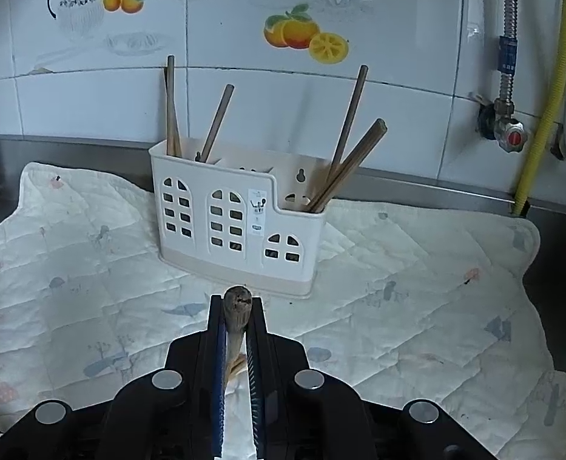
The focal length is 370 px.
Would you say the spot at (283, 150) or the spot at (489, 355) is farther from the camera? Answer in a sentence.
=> In this photo, of the spot at (283, 150) and the spot at (489, 355), the more distant one is the spot at (283, 150).
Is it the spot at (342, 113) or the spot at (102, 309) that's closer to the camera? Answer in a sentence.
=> Of the spot at (342, 113) and the spot at (102, 309), the one in front from the camera's view is the spot at (102, 309).
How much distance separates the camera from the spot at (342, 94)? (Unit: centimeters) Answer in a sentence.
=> Relative to the camera, the spot at (342, 94) sits at a depth of 41.9 centimeters.
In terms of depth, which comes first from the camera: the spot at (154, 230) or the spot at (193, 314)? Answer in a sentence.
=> Between the spot at (154, 230) and the spot at (193, 314), the one closer to the camera is the spot at (193, 314).
